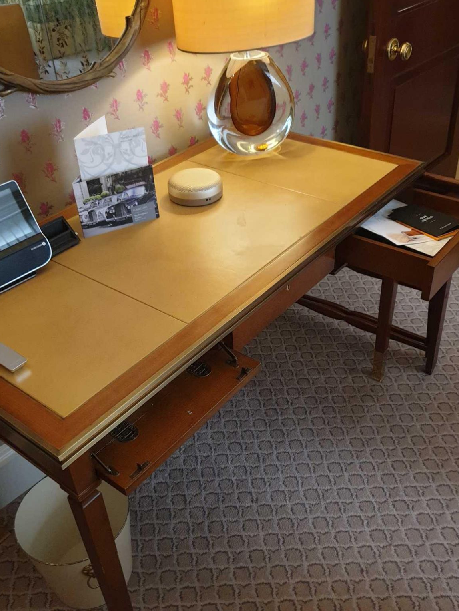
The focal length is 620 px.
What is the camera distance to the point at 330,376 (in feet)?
6.75

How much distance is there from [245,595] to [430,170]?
2.15m

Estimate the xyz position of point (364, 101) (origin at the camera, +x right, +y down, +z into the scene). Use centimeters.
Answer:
(50, -76, 228)

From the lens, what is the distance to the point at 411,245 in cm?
154

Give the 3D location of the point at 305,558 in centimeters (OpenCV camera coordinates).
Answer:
(19, 63, 154)

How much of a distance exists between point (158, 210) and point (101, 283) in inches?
12.3

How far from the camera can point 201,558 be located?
5.10 ft

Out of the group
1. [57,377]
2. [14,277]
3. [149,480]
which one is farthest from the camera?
[149,480]

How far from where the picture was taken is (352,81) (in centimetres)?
248

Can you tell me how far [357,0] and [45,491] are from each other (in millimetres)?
2005

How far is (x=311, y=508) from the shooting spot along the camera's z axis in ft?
5.43

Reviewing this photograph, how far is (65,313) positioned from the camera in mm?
1172

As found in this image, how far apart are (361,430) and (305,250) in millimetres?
783

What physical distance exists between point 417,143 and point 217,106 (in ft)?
4.33

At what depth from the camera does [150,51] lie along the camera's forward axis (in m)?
1.66

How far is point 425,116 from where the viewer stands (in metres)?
2.64

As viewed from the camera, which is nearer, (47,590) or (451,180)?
(47,590)

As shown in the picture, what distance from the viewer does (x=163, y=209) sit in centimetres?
150

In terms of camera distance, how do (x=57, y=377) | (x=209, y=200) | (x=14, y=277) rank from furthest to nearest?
1. (x=209, y=200)
2. (x=14, y=277)
3. (x=57, y=377)

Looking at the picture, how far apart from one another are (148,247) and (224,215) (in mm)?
214

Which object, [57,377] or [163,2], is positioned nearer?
[57,377]

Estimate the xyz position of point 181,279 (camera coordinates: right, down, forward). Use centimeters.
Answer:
(-10, -5, 125)
